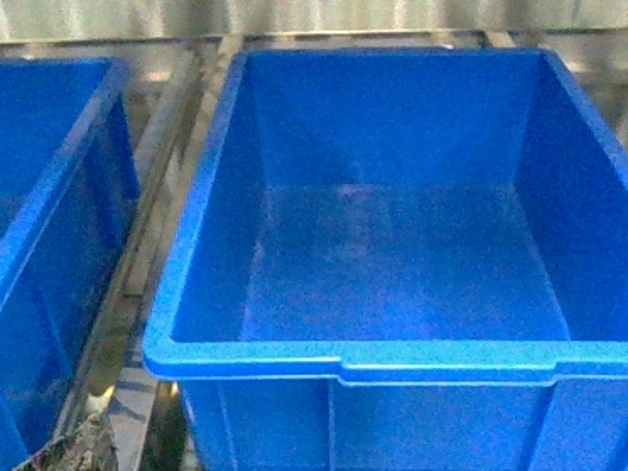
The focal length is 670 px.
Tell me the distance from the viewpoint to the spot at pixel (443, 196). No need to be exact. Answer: 32 in
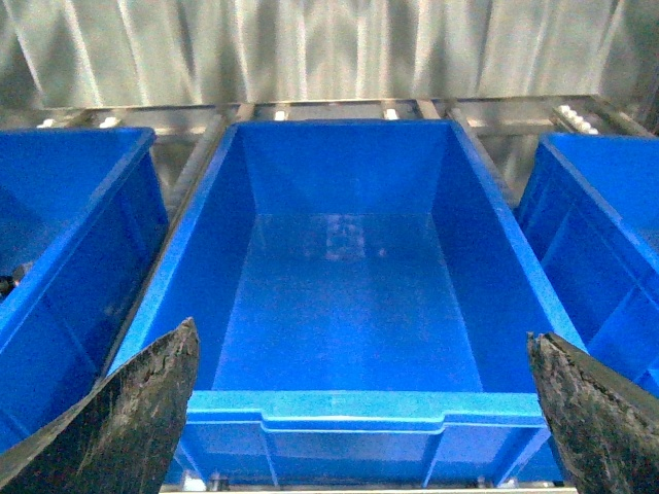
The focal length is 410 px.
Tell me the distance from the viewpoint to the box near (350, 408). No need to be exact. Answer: 11 in
